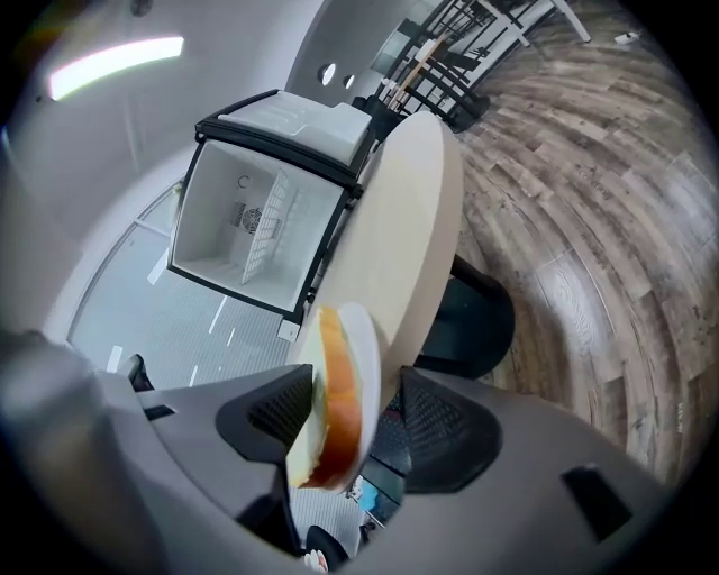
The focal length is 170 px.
Taking depth into account, the point at (x=508, y=309) and the point at (x=484, y=249) are 372 mm apart.
From the lens, the point at (x=335, y=137) is about 316 mm away.
Between the point at (x=335, y=137) and the point at (x=240, y=362), the distance is 1153 mm.
Looking through the camera, the point at (x=301, y=153) is about 325 mm away.
Between the point at (x=492, y=347) and the point at (x=240, y=362), the one more in the foreground is the point at (x=492, y=347).
From the viewpoint of this photo, the point at (x=508, y=309) is 588 mm away.
The front-to-back separation from the point at (x=324, y=267) back to the point at (x=484, y=249) is 302 mm.
